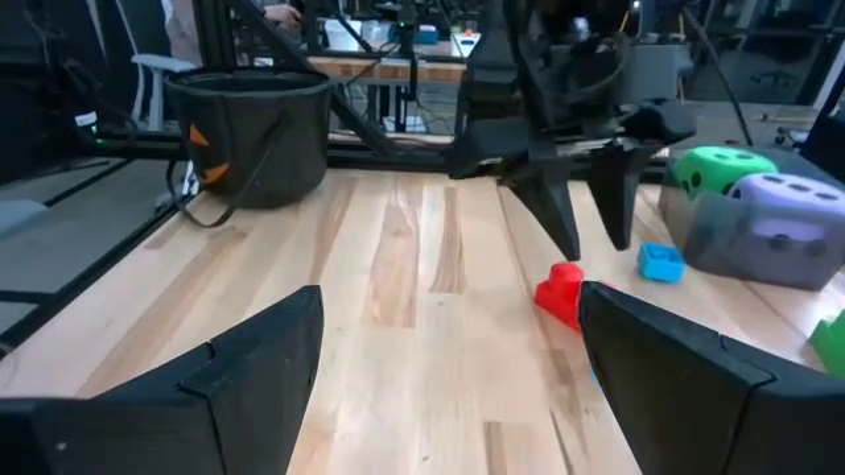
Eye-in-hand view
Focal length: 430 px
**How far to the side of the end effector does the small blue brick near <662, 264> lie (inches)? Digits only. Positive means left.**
-8.4

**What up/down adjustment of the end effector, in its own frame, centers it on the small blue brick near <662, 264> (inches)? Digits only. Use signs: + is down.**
4.4

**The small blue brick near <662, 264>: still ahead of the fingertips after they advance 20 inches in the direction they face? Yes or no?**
no

